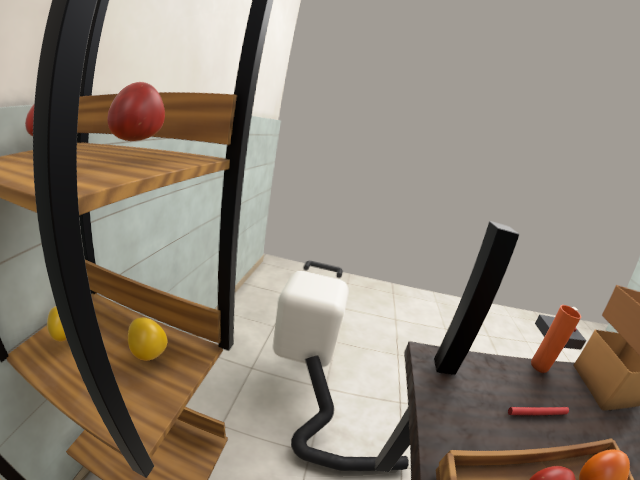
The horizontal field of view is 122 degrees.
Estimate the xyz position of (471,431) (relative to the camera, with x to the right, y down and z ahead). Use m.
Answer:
(0.252, 0.319, 0.388)

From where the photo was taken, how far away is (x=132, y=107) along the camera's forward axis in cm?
31.9

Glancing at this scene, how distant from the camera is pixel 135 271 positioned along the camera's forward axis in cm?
95.8

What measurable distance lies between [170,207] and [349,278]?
71.13 inches

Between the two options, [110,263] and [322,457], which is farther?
[322,457]

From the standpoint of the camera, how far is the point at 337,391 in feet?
4.617

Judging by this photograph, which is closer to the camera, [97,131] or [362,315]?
[97,131]

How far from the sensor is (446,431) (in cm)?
39.0

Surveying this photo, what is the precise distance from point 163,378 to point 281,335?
728mm

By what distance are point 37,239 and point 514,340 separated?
9.339 ft

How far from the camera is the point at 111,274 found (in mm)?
646

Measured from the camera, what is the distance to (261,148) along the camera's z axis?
77.90 inches

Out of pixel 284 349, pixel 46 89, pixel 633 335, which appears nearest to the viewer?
pixel 46 89

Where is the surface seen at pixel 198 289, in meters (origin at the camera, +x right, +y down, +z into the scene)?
(-0.650, 0.265, 1.511)

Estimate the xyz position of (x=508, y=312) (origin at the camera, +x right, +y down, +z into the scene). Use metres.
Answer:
(1.802, 0.693, 2.439)

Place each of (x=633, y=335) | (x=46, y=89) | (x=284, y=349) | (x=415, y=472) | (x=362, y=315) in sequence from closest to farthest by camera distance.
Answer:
(x=46, y=89), (x=415, y=472), (x=633, y=335), (x=284, y=349), (x=362, y=315)

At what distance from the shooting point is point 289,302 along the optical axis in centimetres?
117.5

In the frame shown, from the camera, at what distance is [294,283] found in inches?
49.85

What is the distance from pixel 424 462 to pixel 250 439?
3.252 ft

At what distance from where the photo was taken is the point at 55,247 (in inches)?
6.97

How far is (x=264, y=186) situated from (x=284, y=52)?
1.041 meters

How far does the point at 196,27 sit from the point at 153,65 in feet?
0.966

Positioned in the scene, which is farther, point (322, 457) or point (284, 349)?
point (284, 349)
